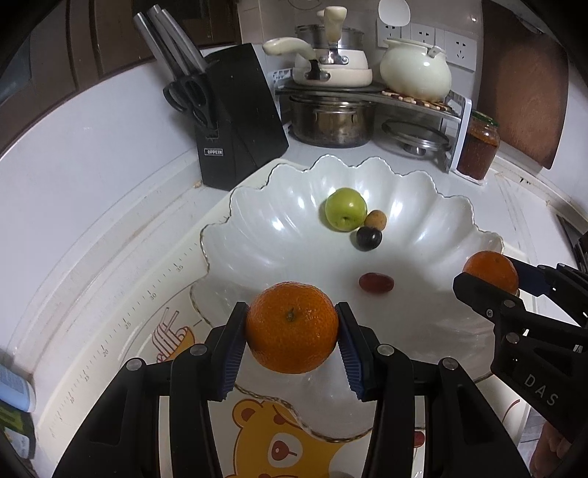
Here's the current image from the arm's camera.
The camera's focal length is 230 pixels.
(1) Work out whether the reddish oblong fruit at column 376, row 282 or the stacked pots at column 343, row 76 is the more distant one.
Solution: stacked pots
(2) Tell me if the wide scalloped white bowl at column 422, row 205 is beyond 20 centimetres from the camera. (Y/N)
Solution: Y.
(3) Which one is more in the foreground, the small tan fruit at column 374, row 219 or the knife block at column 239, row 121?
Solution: small tan fruit
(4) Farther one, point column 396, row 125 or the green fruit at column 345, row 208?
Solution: point column 396, row 125
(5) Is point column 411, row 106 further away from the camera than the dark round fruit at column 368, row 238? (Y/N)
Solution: Y.
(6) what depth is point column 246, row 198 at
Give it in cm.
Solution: 23.0
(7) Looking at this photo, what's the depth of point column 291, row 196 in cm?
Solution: 25.5
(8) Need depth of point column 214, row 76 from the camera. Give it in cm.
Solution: 21.0
